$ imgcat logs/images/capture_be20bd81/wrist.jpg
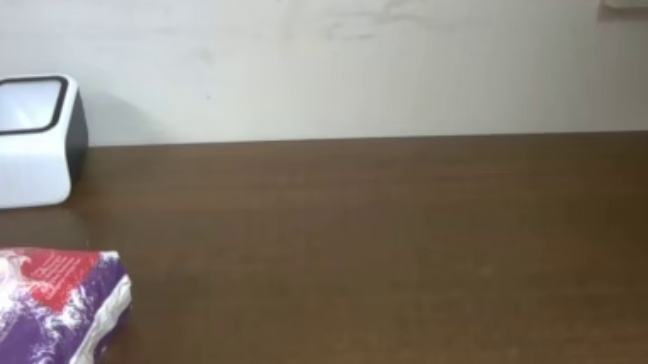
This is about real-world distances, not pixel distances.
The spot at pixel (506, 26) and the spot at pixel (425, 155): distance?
about 0.161 metres
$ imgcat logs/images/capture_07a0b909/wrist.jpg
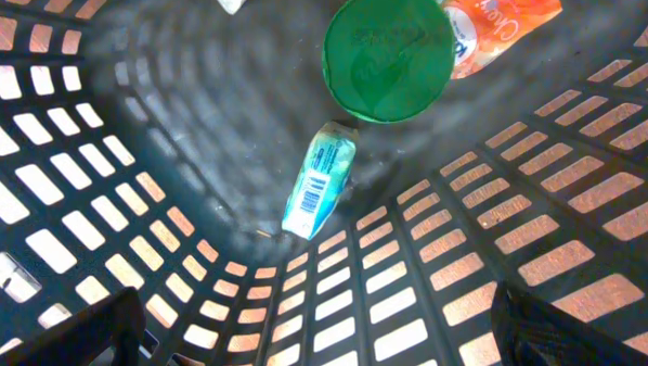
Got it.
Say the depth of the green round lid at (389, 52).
about 0.172 metres
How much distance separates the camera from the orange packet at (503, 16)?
about 0.214 metres
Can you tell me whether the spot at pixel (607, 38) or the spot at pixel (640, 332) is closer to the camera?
the spot at pixel (640, 332)
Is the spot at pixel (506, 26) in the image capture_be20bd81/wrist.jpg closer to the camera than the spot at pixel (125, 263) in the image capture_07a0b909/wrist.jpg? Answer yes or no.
no
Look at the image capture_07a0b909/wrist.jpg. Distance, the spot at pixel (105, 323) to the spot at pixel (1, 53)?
about 0.212 metres
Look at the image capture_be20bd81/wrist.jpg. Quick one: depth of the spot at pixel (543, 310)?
about 0.369 metres
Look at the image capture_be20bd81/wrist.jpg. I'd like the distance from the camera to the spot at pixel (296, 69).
about 0.597 metres
